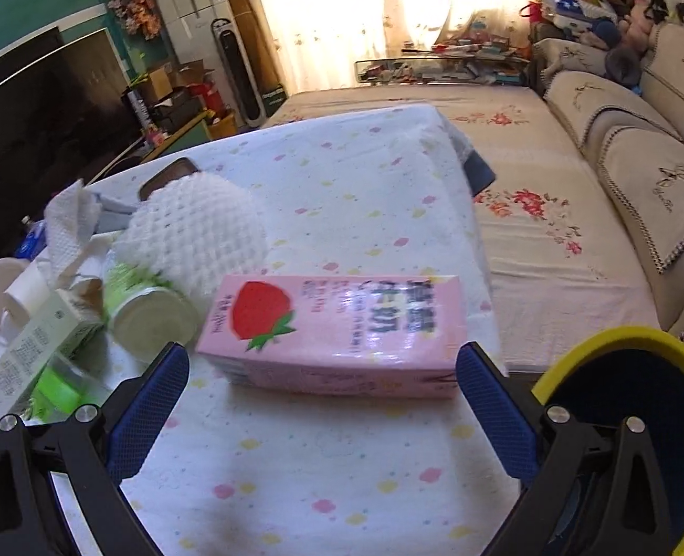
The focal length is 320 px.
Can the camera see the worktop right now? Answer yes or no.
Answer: Yes
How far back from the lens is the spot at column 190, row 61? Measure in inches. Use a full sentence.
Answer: The range from the camera to the spot at column 190, row 61 is 72.1 in.
